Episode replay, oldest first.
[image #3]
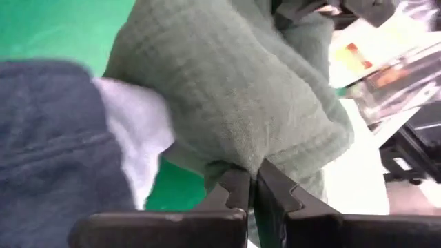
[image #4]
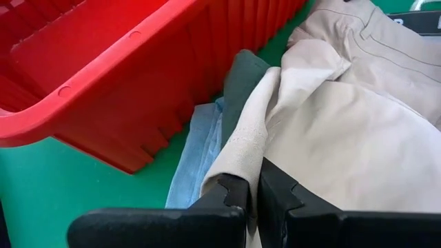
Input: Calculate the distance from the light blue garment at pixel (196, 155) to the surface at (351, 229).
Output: 0.273 meters
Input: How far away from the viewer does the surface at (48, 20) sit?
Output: 0.437 meters
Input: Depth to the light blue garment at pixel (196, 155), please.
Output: 0.301 meters
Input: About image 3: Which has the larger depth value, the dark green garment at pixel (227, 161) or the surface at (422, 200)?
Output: the surface at (422, 200)
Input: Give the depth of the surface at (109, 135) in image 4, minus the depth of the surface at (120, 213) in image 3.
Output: 0.186 meters
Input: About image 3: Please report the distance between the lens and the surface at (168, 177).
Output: 0.182 meters
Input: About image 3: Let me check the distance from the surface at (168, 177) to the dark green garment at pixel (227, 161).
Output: 0.103 meters
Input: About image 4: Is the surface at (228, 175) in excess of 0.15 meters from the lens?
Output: no
